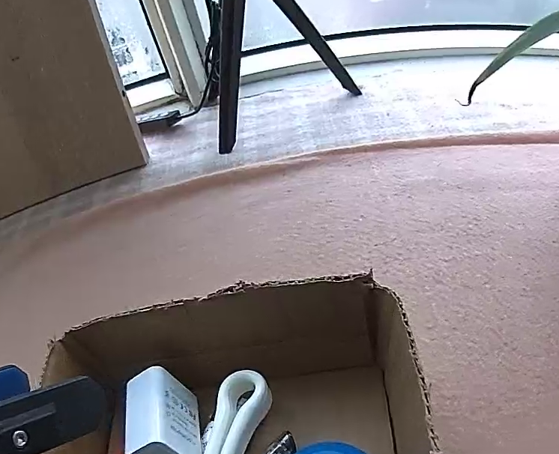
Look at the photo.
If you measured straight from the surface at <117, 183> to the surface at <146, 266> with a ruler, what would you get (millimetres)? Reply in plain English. The distance separating the surface at <117, 183> and the surface at <146, 266> is roughly 134 mm.
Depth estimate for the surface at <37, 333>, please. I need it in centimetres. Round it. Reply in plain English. The surface at <37, 333> appears at a camera distance of 30 cm.
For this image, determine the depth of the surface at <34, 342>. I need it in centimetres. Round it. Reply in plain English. The surface at <34, 342> is at a depth of 29 cm.
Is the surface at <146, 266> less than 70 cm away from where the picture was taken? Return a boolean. true
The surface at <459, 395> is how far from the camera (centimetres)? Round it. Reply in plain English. The estimated depth of the surface at <459, 395> from the camera is 20 cm.
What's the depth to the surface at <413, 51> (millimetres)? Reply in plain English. The distance between the lens and the surface at <413, 51> is 483 mm.
